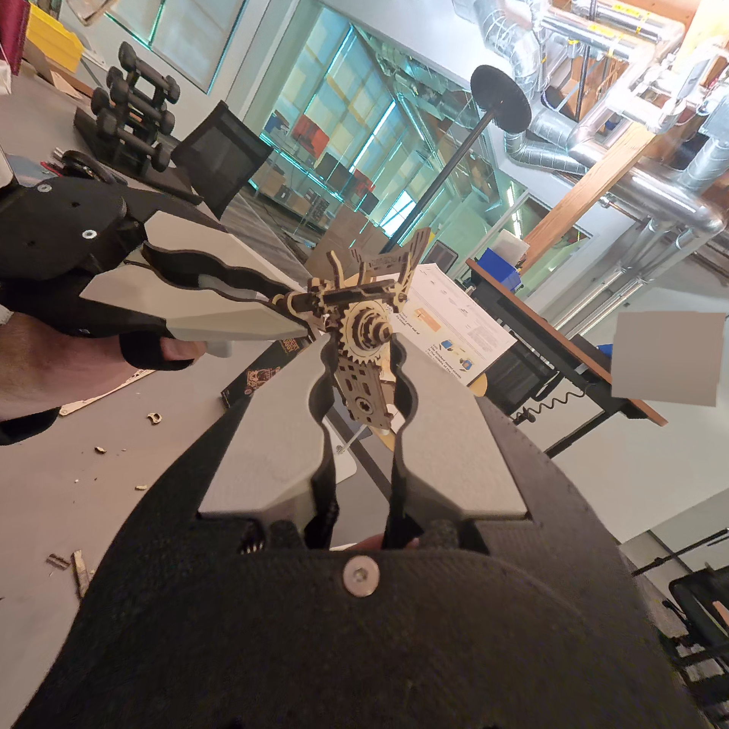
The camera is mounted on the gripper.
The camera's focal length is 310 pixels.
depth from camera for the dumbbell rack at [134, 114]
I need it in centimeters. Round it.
98 centimeters

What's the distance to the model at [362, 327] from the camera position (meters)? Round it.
0.14 meters

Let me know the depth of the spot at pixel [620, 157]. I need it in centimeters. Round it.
224 centimeters

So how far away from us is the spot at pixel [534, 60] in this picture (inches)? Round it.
96 inches

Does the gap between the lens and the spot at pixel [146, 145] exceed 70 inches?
No

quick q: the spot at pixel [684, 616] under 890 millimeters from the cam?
No

